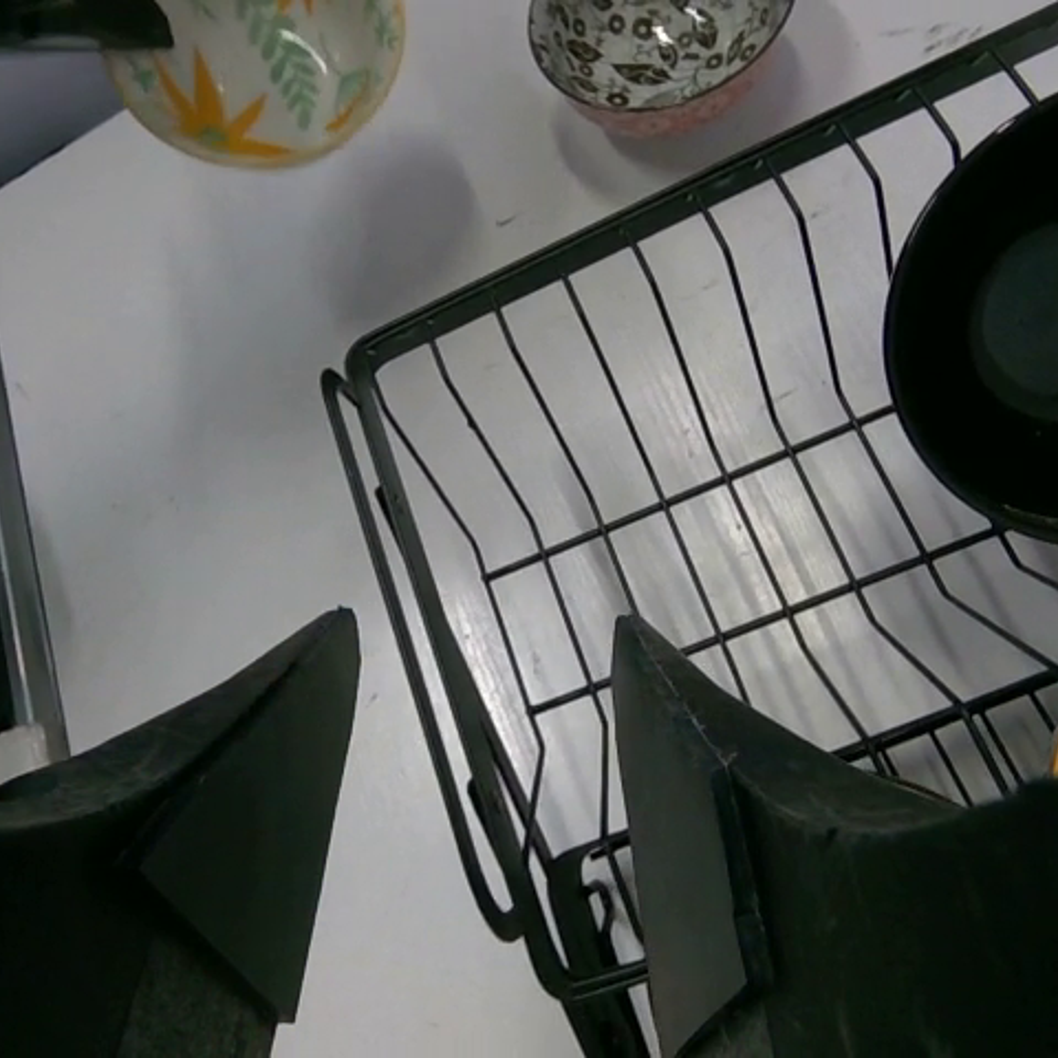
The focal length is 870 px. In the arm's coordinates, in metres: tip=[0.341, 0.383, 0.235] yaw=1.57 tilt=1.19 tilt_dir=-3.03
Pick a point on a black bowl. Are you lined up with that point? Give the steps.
Black bowl: pixel (1045, 292)
Spot straight below the gripper: (660, 724)
Offset right in the image ≈ 0.129 m
Offset up in the image ≈ 0.105 m
Image right, in the arm's axes = (cos(yaw), sin(yaw)) = (cos(1.57), sin(1.57)) = (0.001, 1.000)
Image up, in the arm's axes = (-sin(yaw), cos(yaw)) = (-1.000, 0.001)
Move = offset right × image right + offset up × image up = 0.129 × (0.001, 1.000) + 0.105 × (-1.000, 0.001) = (-0.105, 0.129) m
Target = tip + move = (0.341, 0.383) + (-0.105, 0.129) = (0.236, 0.512) m
Length of the move = √((-0.105)² + 0.129²) = 0.166 m
Lined up (within 0.02 m)? 0.166 ≥ 0.02, so no
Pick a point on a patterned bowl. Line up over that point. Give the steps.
Patterned bowl: pixel (265, 82)
Spot straight below the gripper: (660, 724)
Offset right in the image ≈ -0.132 m
Offset up in the image ≈ 0.253 m
Image right, in the arm's axes = (cos(yaw), sin(yaw)) = (cos(1.57), sin(1.57)) = (0.001, 1.000)
Image up, in the arm's axes = (-sin(yaw), cos(yaw)) = (-1.000, 0.001)
Move = offset right × image right + offset up × image up = -0.132 × (0.001, 1.000) + 0.253 × (-1.000, 0.001) = (-0.253, -0.132) m
Target = tip + move = (0.341, 0.383) + (-0.253, -0.132) = (0.088, 0.251) m
Length of the move = √((-0.253)² + (-0.132)²) = 0.285 m
Lined up to begin with (within 0.02 m)? 0.285 ≥ 0.02, so no
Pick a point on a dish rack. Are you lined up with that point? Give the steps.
Dish rack: pixel (642, 424)
Spot straight below the gripper: (660, 724)
Offset right in the image ≈ -0.001 m
Offset up in the image ≈ 0.130 m
Image right, in the arm's axes = (cos(yaw), sin(yaw)) = (cos(1.57), sin(1.57)) = (0.001, 1.000)
Image up, in the arm's axes = (-sin(yaw), cos(yaw)) = (-1.000, 0.001)
Move = offset right × image right + offset up × image up = -0.001 × (0.001, 1.000) + 0.130 × (-1.000, 0.001) = (-0.130, -0.001) m
Target = tip + move = (0.341, 0.383) + (-0.130, -0.001) = (0.211, 0.382) m
Length of the move = √((-0.130)² + (-0.001)²) = 0.130 m
Lined up (within 0.02 m)? 0.130 ≥ 0.02, so no
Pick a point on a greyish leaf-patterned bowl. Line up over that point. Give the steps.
Greyish leaf-patterned bowl: pixel (653, 67)
Spot straight below the gripper: (660, 724)
Offset right in the image ≈ 0.016 m
Offset up in the image ≈ 0.313 m
Image right, in the arm's axes = (cos(yaw), sin(yaw)) = (cos(1.57), sin(1.57)) = (0.001, 1.000)
Image up, in the arm's axes = (-sin(yaw), cos(yaw)) = (-1.000, 0.001)
Move = offset right × image right + offset up × image up = 0.016 × (0.001, 1.000) + 0.313 × (-1.000, 0.001) = (-0.313, 0.016) m
Target = tip + move = (0.341, 0.383) + (-0.313, 0.016) = (0.028, 0.399) m
Length of the move = √((-0.313)² + 0.016²) = 0.313 m
Lined up to begin with (within 0.02 m)? 0.313 ≥ 0.02, so no
